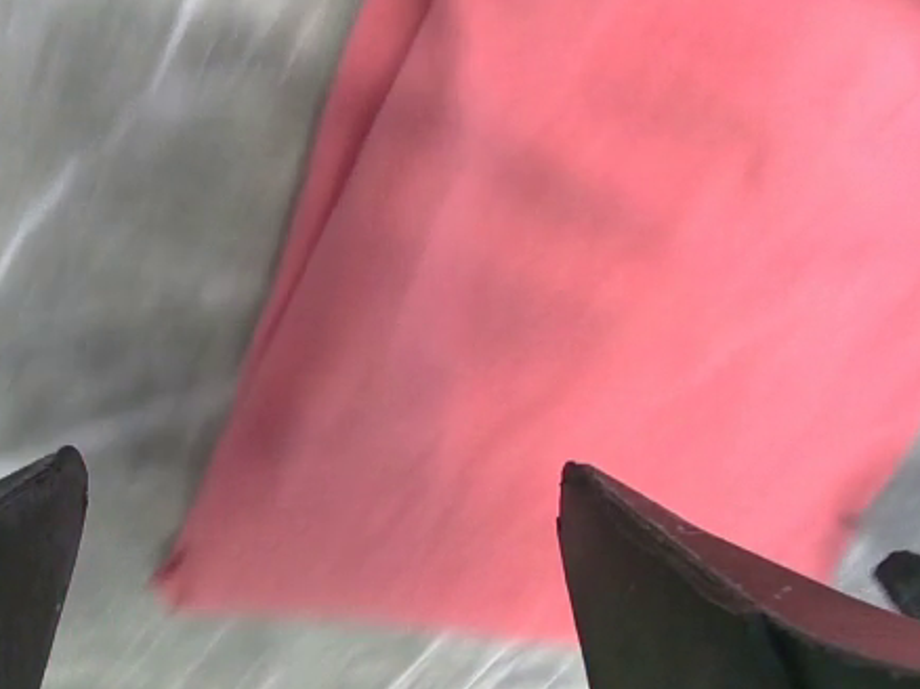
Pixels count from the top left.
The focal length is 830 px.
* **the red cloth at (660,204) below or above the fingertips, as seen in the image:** above
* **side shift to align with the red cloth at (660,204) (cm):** 8.5 right
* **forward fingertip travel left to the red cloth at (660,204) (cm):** 9.1
